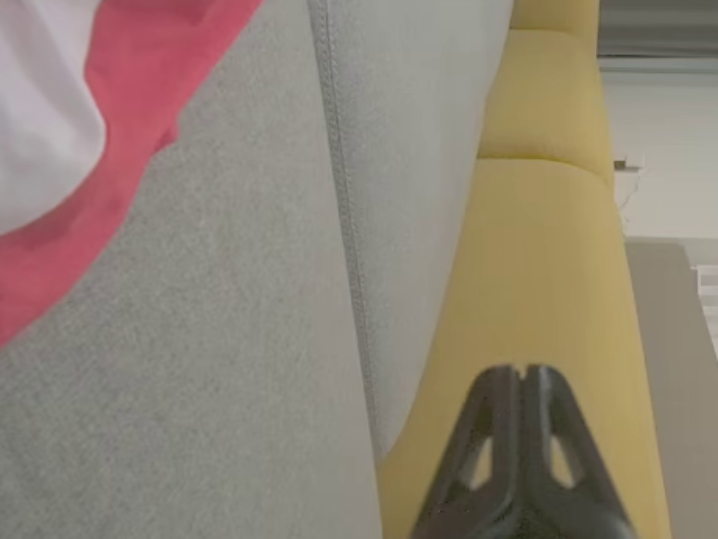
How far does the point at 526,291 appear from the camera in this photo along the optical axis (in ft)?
4.039

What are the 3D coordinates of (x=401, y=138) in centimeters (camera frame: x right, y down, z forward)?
(4.2, -12.4, 73.9)

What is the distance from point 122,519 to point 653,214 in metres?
2.110

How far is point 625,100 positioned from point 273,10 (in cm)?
292.9

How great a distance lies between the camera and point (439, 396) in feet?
3.293

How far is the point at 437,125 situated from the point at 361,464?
0.473 metres

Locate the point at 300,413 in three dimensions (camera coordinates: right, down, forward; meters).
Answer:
(-0.028, 0.071, 0.384)

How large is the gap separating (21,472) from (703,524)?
121.6 cm

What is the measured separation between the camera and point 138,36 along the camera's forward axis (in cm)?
18.9

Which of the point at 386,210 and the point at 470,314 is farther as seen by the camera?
the point at 470,314

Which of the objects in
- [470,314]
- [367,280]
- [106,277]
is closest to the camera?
[106,277]

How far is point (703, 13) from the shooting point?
3.454 meters

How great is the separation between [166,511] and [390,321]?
1.717 ft

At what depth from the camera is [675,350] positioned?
1.582 metres

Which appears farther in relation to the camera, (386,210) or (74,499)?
(386,210)

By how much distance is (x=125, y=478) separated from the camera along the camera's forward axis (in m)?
0.242

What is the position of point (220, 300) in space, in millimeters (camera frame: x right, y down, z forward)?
(-50, 12, 299)

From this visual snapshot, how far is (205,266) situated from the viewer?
0.943 ft

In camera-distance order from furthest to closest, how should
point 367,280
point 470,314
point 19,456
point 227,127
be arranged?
point 470,314 > point 367,280 > point 227,127 > point 19,456

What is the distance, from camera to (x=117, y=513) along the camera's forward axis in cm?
23.9

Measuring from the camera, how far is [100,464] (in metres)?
0.230

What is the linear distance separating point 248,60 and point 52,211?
0.182 metres
